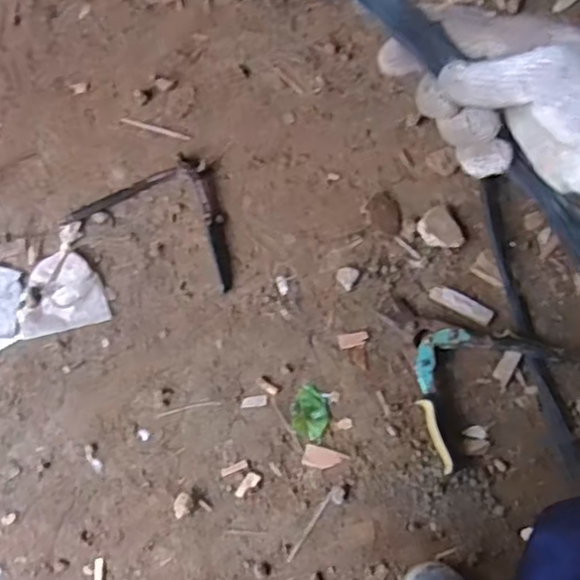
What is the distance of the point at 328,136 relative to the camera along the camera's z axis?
3.357 ft

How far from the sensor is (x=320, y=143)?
1019mm

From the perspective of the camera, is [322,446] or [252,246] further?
[252,246]

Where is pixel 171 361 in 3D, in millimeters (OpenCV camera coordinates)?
(-160, 97, 878)

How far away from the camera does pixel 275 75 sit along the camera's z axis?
106.7cm

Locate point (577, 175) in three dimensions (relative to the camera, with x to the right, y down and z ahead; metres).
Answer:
(0.174, -0.068, 0.400)

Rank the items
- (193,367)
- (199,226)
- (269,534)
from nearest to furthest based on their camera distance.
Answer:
(269,534) → (193,367) → (199,226)

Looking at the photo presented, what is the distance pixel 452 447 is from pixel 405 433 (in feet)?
0.201

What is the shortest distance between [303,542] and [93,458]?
29.1 centimetres

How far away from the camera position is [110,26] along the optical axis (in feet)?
3.669

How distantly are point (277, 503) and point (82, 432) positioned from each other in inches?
10.72

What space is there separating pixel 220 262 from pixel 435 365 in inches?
12.95

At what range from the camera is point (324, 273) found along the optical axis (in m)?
0.924

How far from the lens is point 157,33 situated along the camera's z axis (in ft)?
3.635

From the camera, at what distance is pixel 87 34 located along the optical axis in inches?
43.87

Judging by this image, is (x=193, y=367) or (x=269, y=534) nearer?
(x=269, y=534)

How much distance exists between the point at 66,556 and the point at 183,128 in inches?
24.89

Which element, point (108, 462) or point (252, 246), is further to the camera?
point (252, 246)

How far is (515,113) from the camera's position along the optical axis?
0.403 m

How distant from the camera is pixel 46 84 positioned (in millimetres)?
1079

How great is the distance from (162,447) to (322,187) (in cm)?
44.2

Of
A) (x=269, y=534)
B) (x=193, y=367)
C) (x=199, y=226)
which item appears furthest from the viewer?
(x=199, y=226)

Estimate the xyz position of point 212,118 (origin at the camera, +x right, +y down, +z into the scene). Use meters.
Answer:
(-0.118, -0.258, 1.031)
